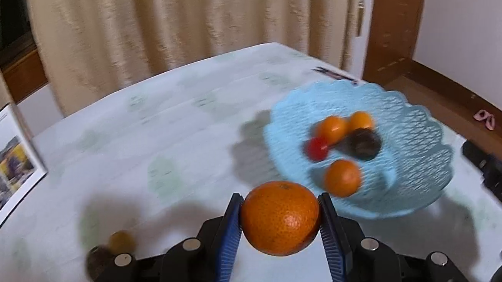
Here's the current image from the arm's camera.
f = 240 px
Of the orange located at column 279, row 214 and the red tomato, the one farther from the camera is the red tomato.
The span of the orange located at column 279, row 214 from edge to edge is 3 centimetres.
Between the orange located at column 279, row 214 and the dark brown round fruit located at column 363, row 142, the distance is 20 centimetres.
